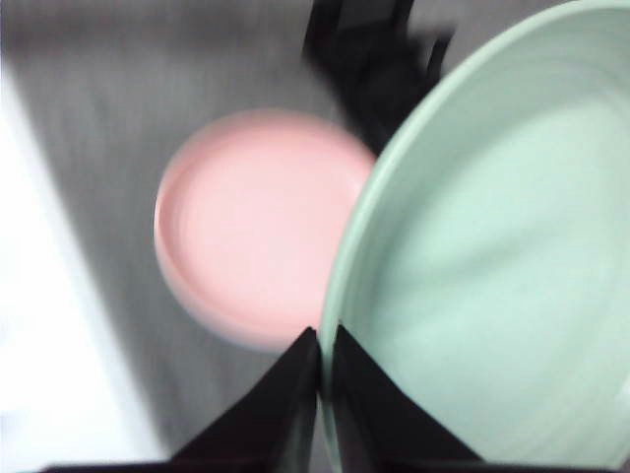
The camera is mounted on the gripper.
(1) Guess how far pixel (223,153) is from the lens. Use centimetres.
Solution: 39.1cm
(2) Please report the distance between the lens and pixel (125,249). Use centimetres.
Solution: 35.4cm
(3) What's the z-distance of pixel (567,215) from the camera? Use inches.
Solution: 6.6in
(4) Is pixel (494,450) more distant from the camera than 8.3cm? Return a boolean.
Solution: true
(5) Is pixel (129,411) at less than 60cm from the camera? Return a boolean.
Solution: true
